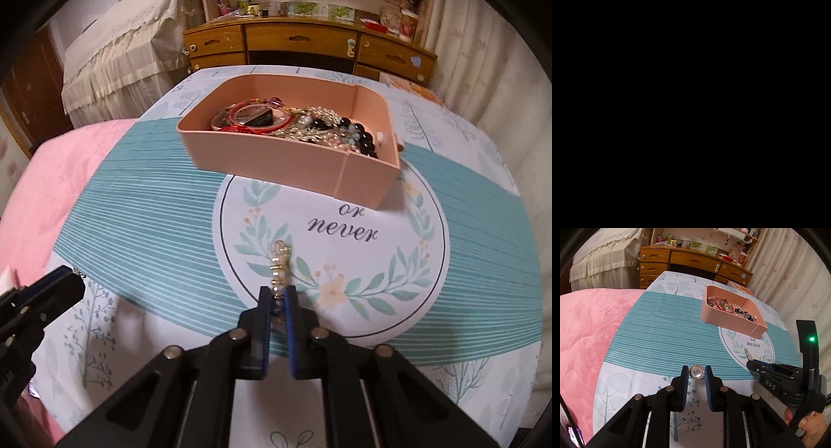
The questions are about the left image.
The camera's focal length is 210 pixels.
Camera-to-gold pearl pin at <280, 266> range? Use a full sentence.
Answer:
Measured from the camera, the gold pearl pin at <280, 266> is 0.137 m away.
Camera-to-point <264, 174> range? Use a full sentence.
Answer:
Measured from the camera, point <264, 174> is 0.164 m away.
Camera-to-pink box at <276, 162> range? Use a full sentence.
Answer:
Measured from the camera, the pink box at <276, 162> is 0.149 m away.
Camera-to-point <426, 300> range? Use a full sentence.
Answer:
Measured from the camera, point <426, 300> is 0.122 m away.
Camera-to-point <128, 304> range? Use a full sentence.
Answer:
Measured from the camera, point <128, 304> is 0.128 m away.
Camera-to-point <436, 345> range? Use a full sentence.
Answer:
Measured from the camera, point <436, 345> is 0.106 m away.
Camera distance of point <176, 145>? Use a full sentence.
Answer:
The picture puts point <176, 145> at a depth of 0.205 m.
